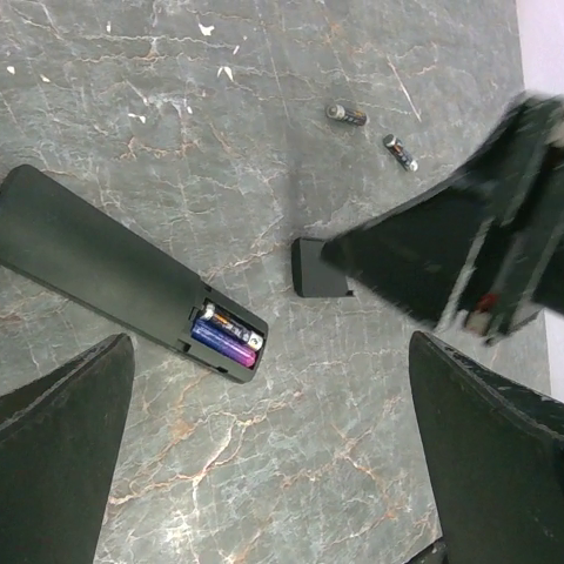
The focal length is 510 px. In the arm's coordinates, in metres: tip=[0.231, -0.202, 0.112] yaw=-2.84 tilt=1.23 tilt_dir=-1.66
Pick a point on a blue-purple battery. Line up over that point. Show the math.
Blue-purple battery: at (205, 331)
Going straight down, the gripper lands at: (97, 356)
Error right in the image ≈ 0.049 m
Error up in the image ≈ 0.013 m
Image right, in the arm's axes = (cos(yaw), sin(yaw)) = (cos(-2.84), sin(-2.84)) = (-0.955, -0.297)
Image up, in the arm's axes = (-sin(yaw), cos(yaw)) = (0.297, -0.955)
Move = error right × image right + error up × image up = 0.049 × (-0.955, -0.297) + 0.013 × (0.297, -0.955) = (-0.043, -0.027) m
New position = tip + move = (0.231, -0.202) + (-0.043, -0.027) = (0.188, -0.229) m
Distance to move = √((-0.043)² + (-0.027)²) = 0.051 m
Lined up to begin with (within 0.02 m)? 0.051 ≥ 0.02, so no
